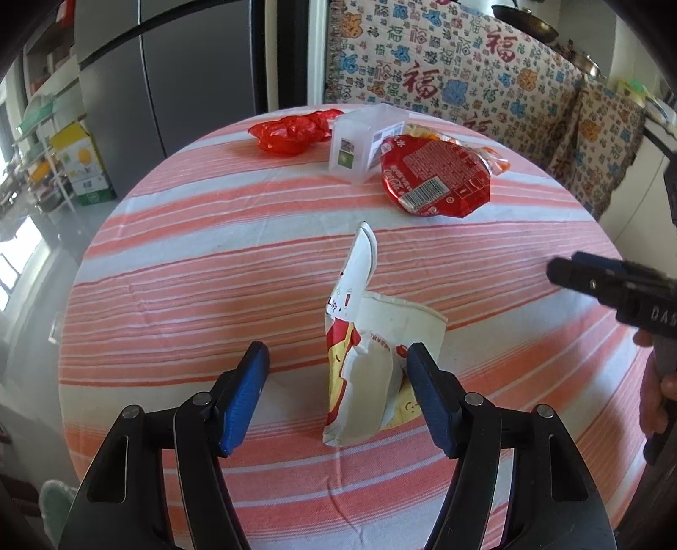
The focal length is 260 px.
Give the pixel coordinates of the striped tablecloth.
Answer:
(190,270)

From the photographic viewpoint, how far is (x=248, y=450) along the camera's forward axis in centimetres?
9.2

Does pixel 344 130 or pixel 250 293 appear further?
pixel 344 130

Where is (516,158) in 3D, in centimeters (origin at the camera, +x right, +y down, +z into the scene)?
(30.0, -20.7, 32.6)

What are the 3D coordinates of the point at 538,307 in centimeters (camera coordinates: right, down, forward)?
(14.4, 1.8, 14.7)

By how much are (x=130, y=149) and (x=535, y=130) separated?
5.056 ft

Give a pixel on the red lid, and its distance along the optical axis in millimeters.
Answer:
(436, 178), 173 millimeters

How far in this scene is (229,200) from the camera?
18.8 cm

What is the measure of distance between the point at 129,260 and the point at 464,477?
21.8 centimetres

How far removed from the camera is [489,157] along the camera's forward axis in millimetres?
222

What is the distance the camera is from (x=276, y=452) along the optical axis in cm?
9.3

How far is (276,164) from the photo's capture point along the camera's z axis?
224 mm

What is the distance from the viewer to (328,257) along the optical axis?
159 mm

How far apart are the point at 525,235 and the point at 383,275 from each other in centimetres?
15.8

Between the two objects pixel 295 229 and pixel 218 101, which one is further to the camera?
pixel 218 101

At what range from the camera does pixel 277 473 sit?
8.7cm

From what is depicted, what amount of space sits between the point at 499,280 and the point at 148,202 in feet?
0.967

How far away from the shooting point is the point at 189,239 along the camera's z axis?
16.2 centimetres

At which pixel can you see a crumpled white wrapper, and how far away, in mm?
(372,363), 104 mm

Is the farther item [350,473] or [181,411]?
[350,473]
